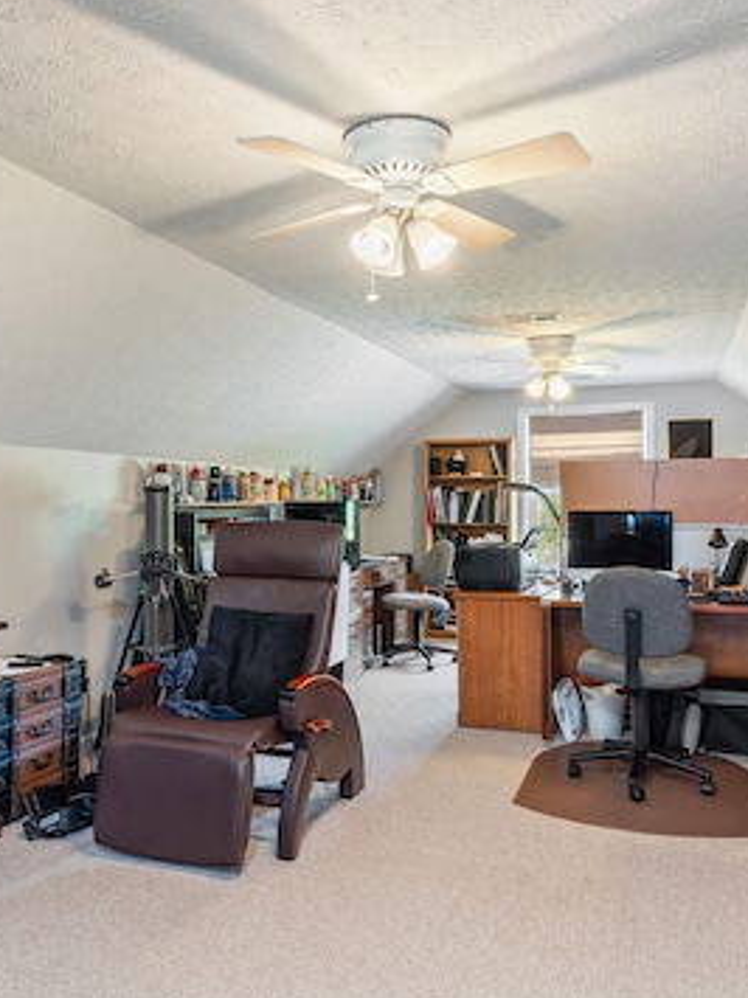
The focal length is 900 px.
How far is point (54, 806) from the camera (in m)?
3.520
